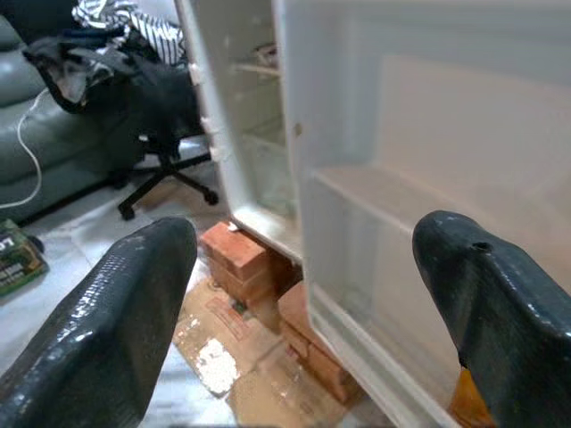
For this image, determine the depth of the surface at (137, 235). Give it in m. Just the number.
0.080
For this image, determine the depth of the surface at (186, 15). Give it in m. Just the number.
0.730
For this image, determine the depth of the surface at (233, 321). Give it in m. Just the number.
1.018
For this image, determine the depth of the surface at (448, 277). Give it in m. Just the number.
0.083
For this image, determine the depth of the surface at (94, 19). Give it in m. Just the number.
1.261
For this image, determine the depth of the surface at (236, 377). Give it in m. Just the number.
0.887
